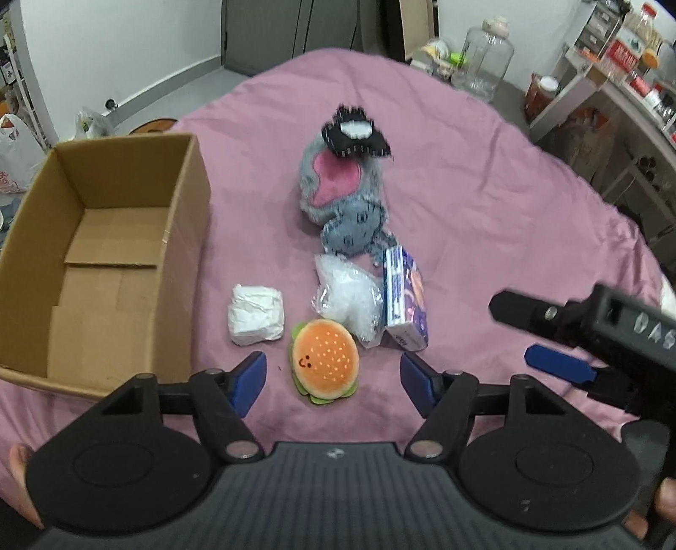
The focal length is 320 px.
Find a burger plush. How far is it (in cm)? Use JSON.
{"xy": [324, 366], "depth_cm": 20.9}
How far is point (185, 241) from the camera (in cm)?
19.7
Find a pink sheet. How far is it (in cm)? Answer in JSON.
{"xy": [486, 178], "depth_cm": 37.4}
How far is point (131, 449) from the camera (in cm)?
5.1
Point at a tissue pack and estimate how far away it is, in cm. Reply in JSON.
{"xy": [406, 296], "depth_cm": 21.8}
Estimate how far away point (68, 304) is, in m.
0.207
